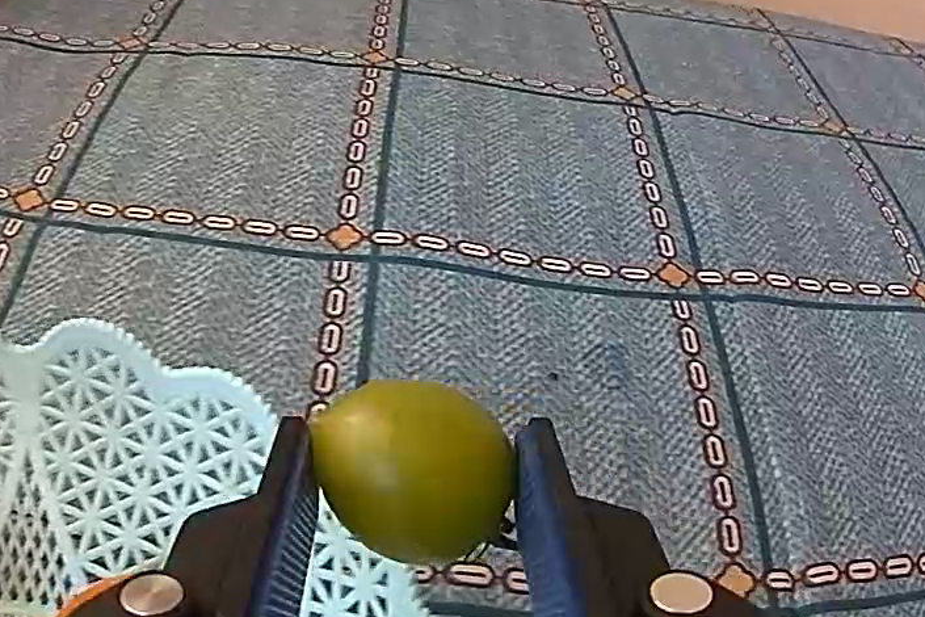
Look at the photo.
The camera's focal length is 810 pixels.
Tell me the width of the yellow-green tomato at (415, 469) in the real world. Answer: roughly 0.026 m
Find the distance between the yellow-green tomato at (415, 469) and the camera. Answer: roughly 0.105 m
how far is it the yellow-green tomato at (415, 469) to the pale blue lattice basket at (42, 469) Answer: roughly 0.131 m
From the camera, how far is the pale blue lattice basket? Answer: roughly 0.189 m
